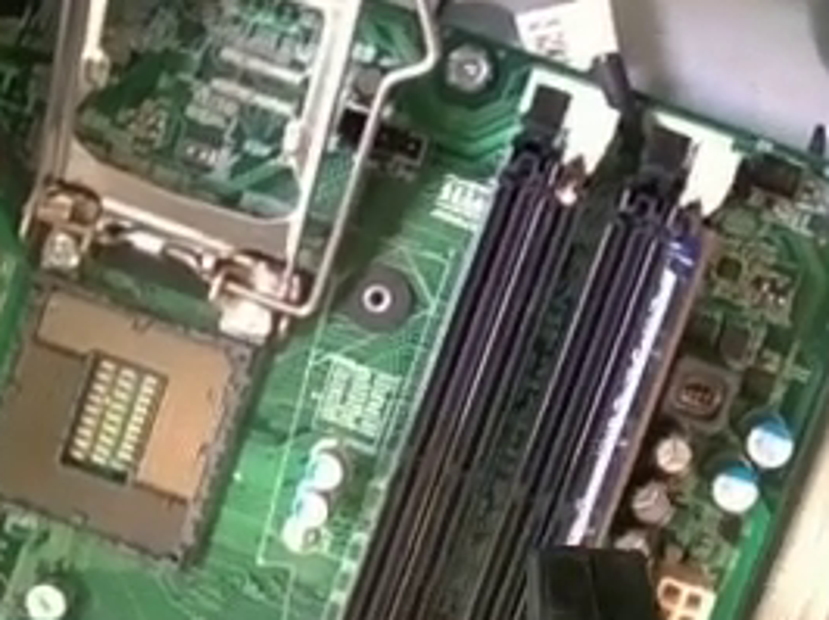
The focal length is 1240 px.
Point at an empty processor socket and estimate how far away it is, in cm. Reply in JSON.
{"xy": [126, 397], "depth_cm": 22.0}
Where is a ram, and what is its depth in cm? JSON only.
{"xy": [634, 372], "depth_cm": 19.6}
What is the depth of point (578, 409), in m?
0.213
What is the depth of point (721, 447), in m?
0.218
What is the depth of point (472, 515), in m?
0.215
